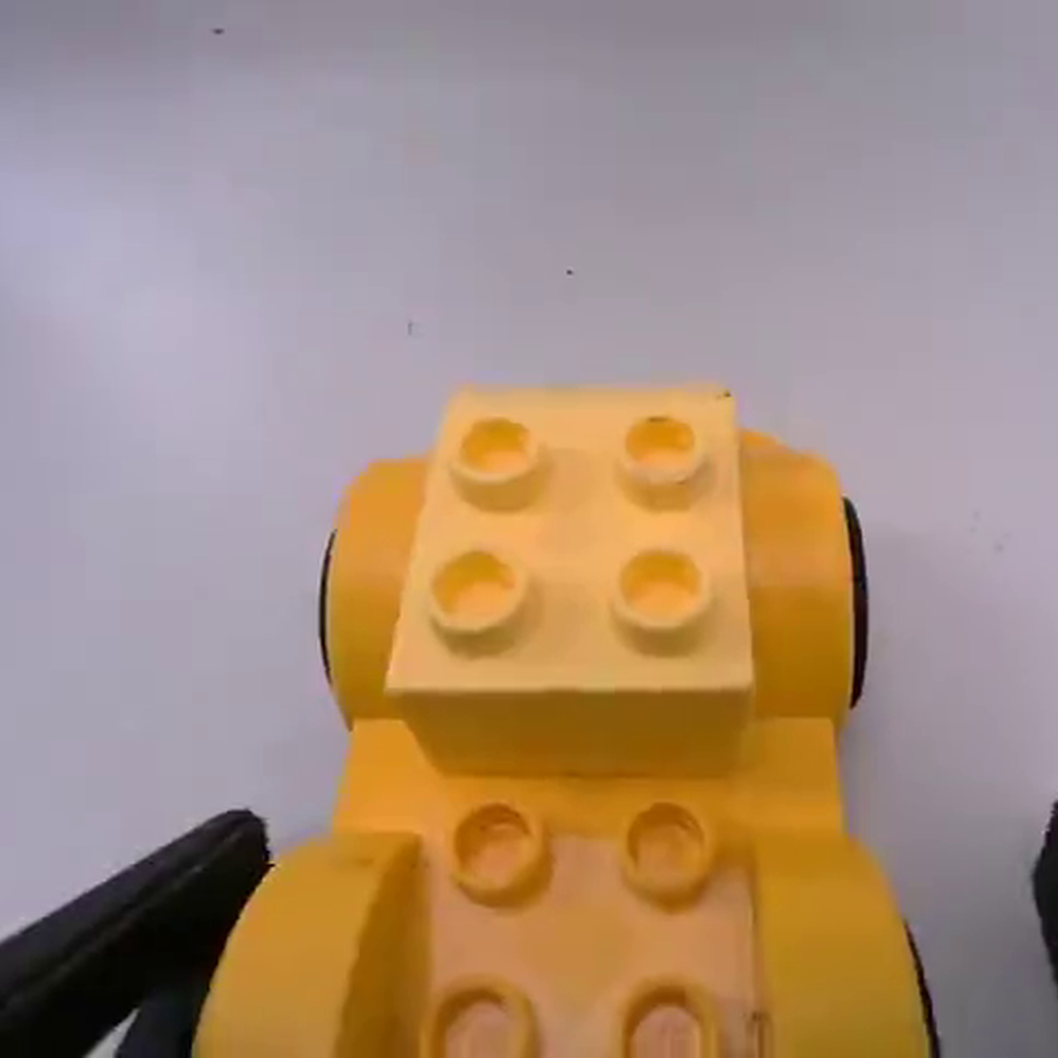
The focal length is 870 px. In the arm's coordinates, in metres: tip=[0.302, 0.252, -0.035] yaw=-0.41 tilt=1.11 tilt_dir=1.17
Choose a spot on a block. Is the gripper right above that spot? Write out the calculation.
Block: at (574, 629)
Where the gripper would land: (659, 856)
Error right in the picture ≈ -0.007 m
Error up in the picture ≈ 0.009 m
Picture right, in the arm's axes = (cos(yaw), sin(yaw)) = (cos(-0.41), sin(-0.41)) = (0.917, -0.399)
Picture up, in the arm's axes = (-sin(yaw), cos(yaw)) = (0.399, 0.917)
Move = error right × picture right + error up × picture up = -0.007 × (0.917, -0.399) + 0.009 × (0.399, 0.917) = (-0.003, 0.011) m
Goal = tip + move = (0.302, 0.252) + (-0.003, 0.011) = (0.299, 0.263) m
Length of the move = √((-0.003)² + 0.011²) = 0.011 m
Lined up (within 0.02 m)? 0.011 < 0.02, so yes
